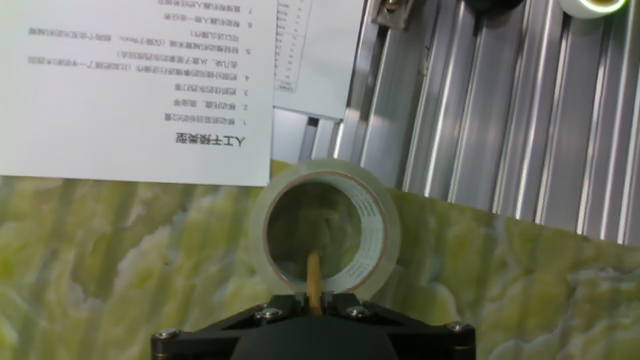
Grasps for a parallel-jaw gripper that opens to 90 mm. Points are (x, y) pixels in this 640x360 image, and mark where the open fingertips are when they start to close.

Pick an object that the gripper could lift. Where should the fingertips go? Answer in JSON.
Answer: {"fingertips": [[322, 196], [325, 148]]}

